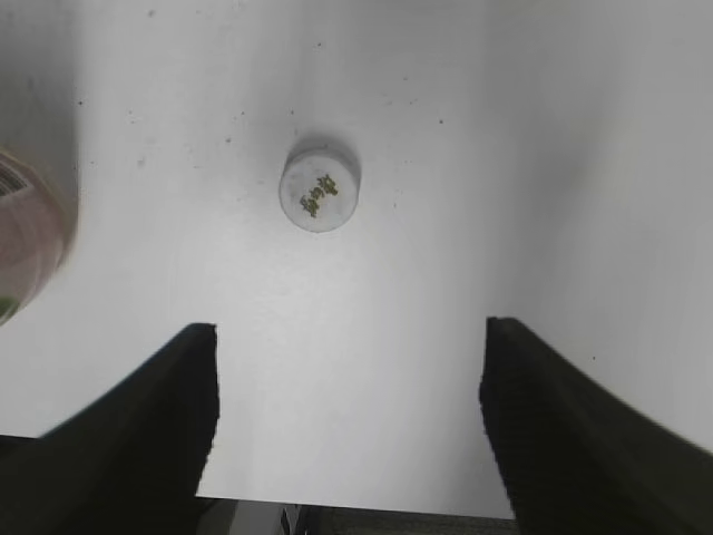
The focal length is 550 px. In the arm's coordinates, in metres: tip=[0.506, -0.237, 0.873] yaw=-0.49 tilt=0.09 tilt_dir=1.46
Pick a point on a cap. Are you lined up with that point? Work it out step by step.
Cap: at (320, 192)
Where the gripper would land: (357, 229)
Offset right in the image ≈ -0.013 m
Offset up in the image ≈ 0.018 m
Image right, in the arm's axes = (cos(yaw), sin(yaw)) = (cos(-0.49), sin(-0.49)) = (0.882, -0.471)
Image up, in the arm's axes = (-sin(yaw), cos(yaw)) = (0.471, 0.882)
Move = offset right × image right + offset up × image up = -0.013 × (0.882, -0.471) + 0.018 × (0.471, 0.882) = (-0.003, 0.022) m
Goal = tip + move = (0.506, -0.237) + (-0.003, 0.022) = (0.503, -0.215) m
Length of the move = √((-0.003)² + 0.022²) = 0.022 m
Lined up (within 0.02 m)? 0.022 ≥ 0.02, so no
